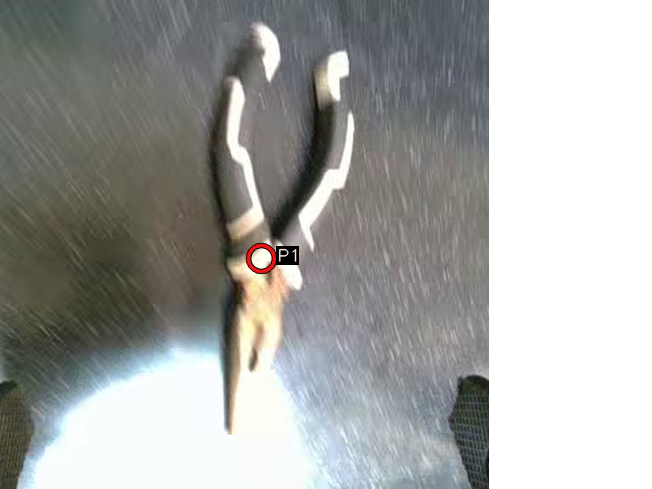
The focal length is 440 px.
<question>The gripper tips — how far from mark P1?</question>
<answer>0.085 meters</answer>
